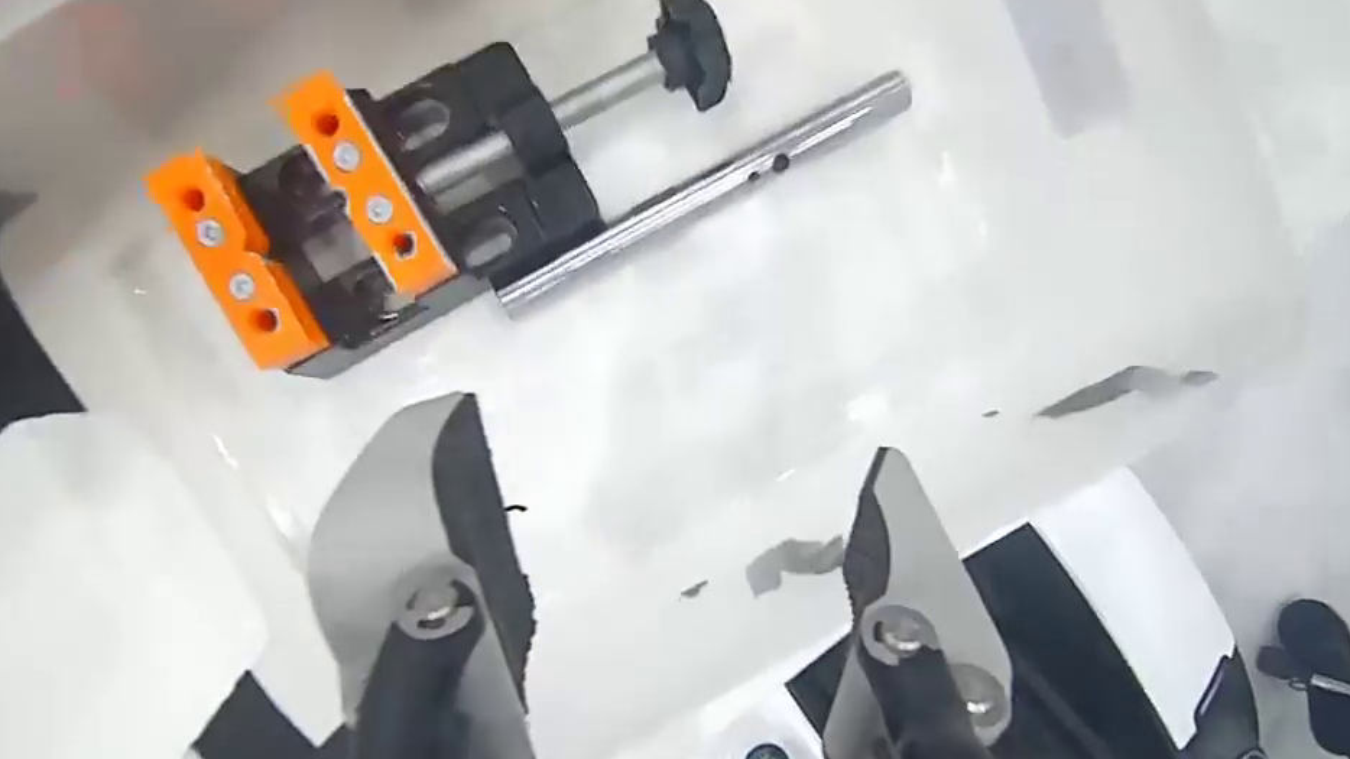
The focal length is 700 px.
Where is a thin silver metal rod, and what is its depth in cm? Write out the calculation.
Location: (706, 194)
Opposite edges: (501, 300), (910, 84)
Span in the image = sqrt((910 - 501)^2 + (300 - 84)^2) = 463 px
True span ≈ 15.5 cm
Depth = focal length * true span / span in the image = 700 * 15.5 / 463 = 23.4 cm
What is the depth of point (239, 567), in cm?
23.3
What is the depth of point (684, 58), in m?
0.200
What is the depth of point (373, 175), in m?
0.176
